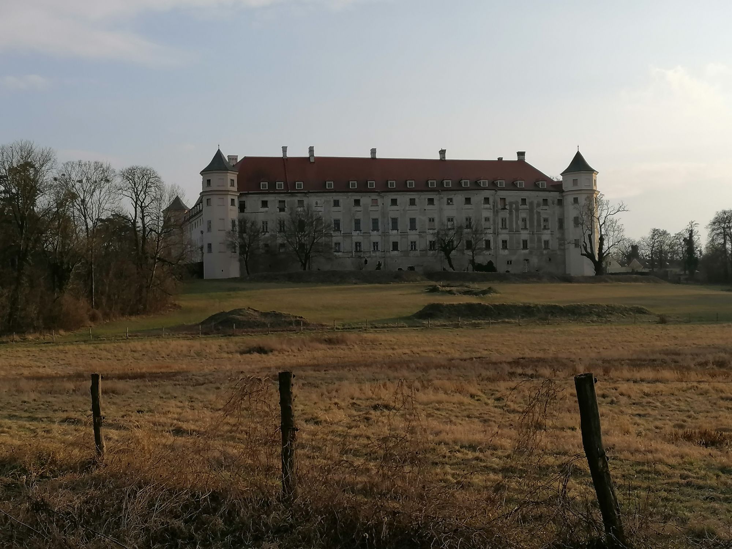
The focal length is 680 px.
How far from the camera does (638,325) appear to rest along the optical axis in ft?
149

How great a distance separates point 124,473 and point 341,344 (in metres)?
28.7

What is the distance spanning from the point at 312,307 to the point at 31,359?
26.6 meters

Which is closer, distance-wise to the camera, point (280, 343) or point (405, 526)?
point (405, 526)

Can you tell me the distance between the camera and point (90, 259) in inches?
2047

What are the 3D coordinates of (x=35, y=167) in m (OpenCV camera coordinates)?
(-23.20, -7.52, 47.50)

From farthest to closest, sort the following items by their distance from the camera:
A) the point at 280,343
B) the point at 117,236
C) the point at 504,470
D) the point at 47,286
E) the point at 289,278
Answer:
the point at 289,278 → the point at 117,236 → the point at 47,286 → the point at 280,343 → the point at 504,470

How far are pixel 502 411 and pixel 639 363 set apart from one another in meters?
11.9

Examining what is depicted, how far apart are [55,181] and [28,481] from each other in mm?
49876

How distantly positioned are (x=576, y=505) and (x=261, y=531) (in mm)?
3299

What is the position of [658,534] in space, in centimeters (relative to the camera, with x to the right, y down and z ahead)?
(259, 230, 598)

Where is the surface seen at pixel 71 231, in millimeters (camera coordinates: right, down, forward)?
(-21839, -3221, 50219)

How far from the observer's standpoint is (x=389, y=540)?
581cm

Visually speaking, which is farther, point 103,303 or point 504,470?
point 103,303

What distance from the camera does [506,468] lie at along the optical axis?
911 cm

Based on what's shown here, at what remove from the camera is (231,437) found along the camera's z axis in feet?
34.3

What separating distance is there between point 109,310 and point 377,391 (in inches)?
1617

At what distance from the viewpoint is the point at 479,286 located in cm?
7156

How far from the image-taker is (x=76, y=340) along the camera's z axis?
135 ft

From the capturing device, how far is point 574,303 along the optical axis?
2167 inches

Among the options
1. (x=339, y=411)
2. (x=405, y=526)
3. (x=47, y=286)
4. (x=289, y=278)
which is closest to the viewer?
(x=405, y=526)

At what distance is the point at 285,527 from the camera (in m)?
6.22

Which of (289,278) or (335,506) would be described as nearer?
(335,506)
